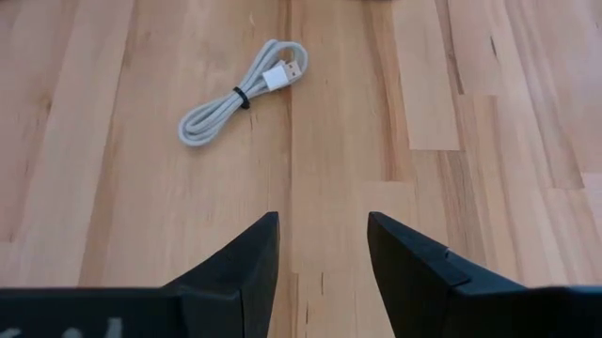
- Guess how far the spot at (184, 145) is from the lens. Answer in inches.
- 9.0 inches
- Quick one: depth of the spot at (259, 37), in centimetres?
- 26.2 centimetres
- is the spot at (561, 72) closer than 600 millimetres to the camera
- yes
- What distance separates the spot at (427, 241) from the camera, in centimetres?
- 8.1 centimetres
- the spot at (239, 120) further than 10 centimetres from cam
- yes
